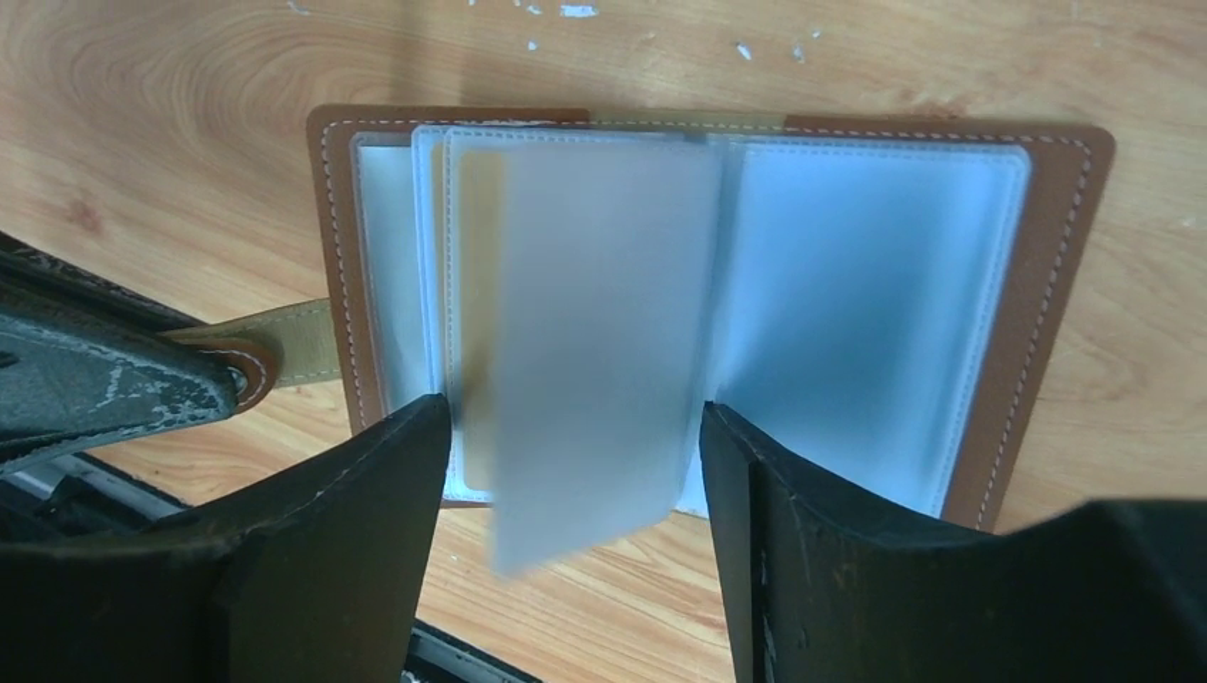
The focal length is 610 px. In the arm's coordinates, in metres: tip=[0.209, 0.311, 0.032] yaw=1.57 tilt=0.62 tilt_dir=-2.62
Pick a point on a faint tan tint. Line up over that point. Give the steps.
Faint tan tint: at (161, 93)
Going straight down, the gripper lands at: (573, 411)
Error right in the image ≈ -0.140 m
Error up in the image ≈ 0.078 m
Image right, in the arm's axes = (cos(yaw), sin(yaw)) = (cos(1.57), sin(1.57)) = (0.001, 1.000)
Image up, in the arm's axes = (-sin(yaw), cos(yaw)) = (-1.000, 0.001)
Move = error right × image right + error up × image up = -0.140 × (0.001, 1.000) + 0.078 × (-1.000, 0.001) = (-0.078, -0.140) m
Goal = tip + move = (0.209, 0.311) + (-0.078, -0.140) = (0.131, 0.171) m
Distance to move = √((-0.078)² + (-0.140)²) = 0.160 m
Lined up to begin with (within 0.02 m)? 0.160 ≥ 0.02, so no
